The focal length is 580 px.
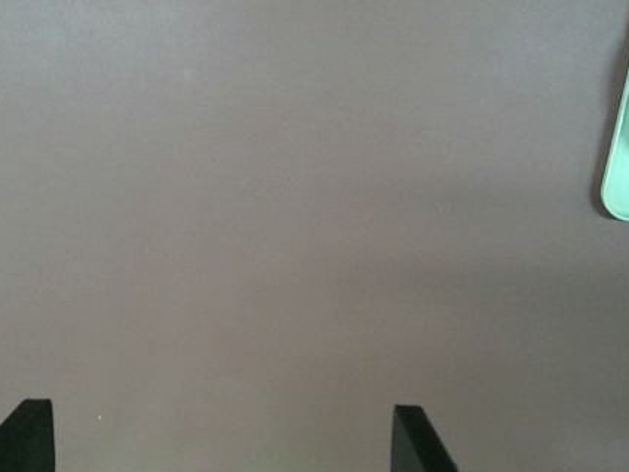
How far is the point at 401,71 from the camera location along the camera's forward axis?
24.29 inches

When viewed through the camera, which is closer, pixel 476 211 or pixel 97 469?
pixel 476 211

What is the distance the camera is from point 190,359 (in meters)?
0.68

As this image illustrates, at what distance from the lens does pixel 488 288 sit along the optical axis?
0.68 metres

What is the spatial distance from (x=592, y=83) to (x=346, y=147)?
269 mm

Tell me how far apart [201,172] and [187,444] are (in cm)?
34.0

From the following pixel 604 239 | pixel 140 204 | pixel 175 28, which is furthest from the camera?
pixel 604 239

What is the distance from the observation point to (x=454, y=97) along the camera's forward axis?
62.8 centimetres

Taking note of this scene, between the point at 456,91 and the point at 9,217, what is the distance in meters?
0.52

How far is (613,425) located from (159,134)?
642mm

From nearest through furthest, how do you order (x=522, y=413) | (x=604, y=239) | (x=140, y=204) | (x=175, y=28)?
1. (x=175, y=28)
2. (x=140, y=204)
3. (x=604, y=239)
4. (x=522, y=413)

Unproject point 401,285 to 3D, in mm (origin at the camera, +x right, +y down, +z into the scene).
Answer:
(98, 57, 676)

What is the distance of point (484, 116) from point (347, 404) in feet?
1.21

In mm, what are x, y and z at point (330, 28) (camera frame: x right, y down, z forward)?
(16, -217, 601)

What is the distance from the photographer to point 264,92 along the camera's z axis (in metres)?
0.61

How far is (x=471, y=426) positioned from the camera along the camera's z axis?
0.72 m

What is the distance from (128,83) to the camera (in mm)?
600

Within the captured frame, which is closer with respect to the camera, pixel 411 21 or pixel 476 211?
pixel 411 21

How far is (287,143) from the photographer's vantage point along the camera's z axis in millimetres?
627

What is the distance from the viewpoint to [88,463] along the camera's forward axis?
708mm

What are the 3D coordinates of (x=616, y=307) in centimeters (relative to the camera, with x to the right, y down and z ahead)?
(34.7, 8.3, 69.9)

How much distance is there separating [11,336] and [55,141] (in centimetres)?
24.3

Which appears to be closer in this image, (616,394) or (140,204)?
(140,204)
